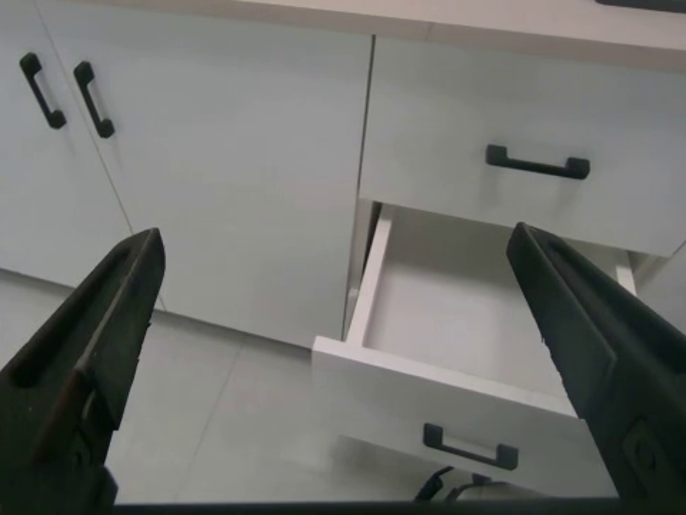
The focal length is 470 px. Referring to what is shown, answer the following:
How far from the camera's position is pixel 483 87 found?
47.2 cm

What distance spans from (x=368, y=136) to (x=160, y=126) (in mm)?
264

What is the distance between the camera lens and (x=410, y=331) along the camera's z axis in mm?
691

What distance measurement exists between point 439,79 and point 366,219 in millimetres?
213

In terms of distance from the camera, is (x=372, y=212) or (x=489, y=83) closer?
(x=489, y=83)

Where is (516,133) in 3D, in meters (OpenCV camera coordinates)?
(0.174, -0.125, 0.500)

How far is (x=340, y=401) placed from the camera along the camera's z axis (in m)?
0.528

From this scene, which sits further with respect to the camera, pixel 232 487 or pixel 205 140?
pixel 232 487

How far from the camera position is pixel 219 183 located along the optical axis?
63.9 centimetres

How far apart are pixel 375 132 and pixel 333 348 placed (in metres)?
0.240

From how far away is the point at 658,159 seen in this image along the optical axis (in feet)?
1.608

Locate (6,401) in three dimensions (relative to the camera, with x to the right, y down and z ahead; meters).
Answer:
(-0.055, 0.023, 0.072)

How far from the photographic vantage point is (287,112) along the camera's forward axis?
536 mm

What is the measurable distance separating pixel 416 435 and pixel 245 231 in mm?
366

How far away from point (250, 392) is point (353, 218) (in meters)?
0.506

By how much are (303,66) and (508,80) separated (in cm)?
19.9

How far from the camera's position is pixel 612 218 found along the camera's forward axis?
55.2cm

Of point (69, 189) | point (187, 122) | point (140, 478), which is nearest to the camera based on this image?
point (187, 122)

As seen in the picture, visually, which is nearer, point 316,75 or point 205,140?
point 316,75

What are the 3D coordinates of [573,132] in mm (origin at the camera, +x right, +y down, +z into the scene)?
(224, -122, 486)

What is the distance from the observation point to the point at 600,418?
0.099 meters

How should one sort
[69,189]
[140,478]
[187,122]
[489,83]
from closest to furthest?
[489,83]
[187,122]
[69,189]
[140,478]

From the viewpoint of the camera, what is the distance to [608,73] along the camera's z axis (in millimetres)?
438
